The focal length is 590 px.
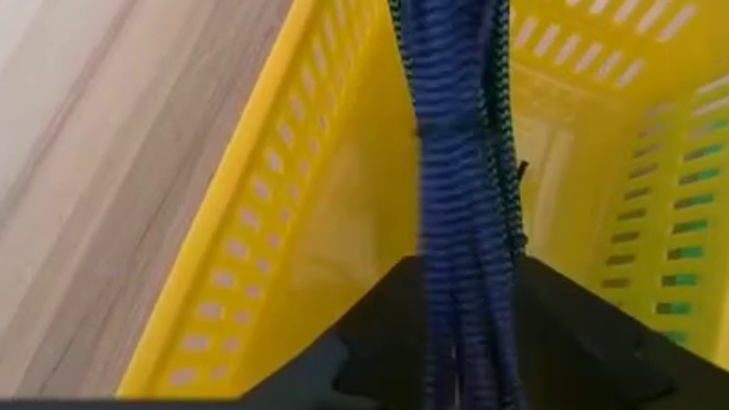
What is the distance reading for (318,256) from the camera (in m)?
0.169

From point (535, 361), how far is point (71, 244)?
0.134 m

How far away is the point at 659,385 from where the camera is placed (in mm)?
59

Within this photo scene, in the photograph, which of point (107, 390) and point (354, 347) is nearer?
point (354, 347)

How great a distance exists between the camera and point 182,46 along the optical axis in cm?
18.3

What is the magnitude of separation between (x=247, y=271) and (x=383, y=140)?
0.061 meters

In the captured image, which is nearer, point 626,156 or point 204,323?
point 204,323

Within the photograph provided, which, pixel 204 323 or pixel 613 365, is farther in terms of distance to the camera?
pixel 204 323

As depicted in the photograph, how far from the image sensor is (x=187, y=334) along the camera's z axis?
12.0cm

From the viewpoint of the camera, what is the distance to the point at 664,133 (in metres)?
0.159

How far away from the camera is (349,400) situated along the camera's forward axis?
5.7 centimetres

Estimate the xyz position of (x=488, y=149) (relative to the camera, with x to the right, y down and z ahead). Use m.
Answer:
(0.022, -0.010, 0.100)

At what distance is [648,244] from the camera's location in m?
0.152

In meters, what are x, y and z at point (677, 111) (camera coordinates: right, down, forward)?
(0.088, -0.026, 0.156)

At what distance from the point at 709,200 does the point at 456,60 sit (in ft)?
0.255

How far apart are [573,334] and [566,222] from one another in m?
0.108

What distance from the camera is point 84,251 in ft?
0.554

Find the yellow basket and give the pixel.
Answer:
(631, 126)
